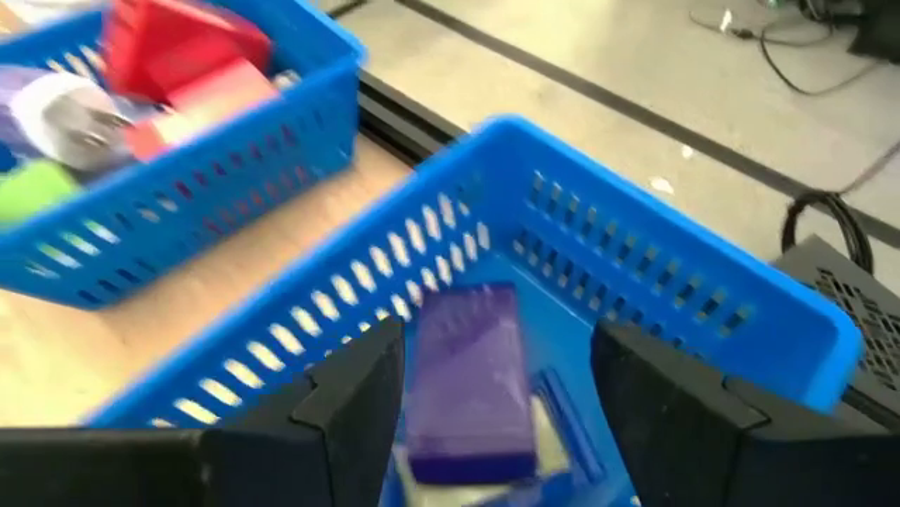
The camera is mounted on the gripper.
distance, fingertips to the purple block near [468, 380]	3 centimeters
